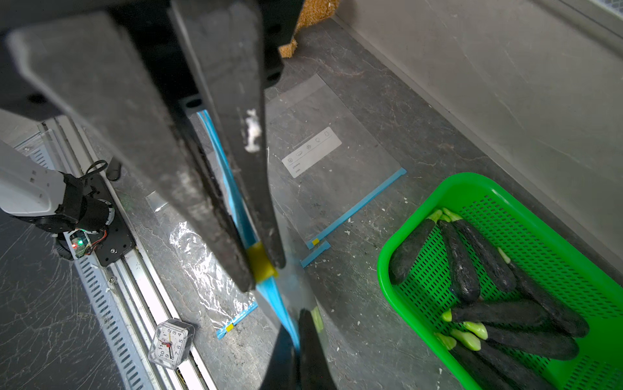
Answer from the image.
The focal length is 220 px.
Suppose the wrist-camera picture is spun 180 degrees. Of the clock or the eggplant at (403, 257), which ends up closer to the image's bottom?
the eggplant
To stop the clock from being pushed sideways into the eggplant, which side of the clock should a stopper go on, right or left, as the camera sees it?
right
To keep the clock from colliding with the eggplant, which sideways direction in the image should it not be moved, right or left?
right
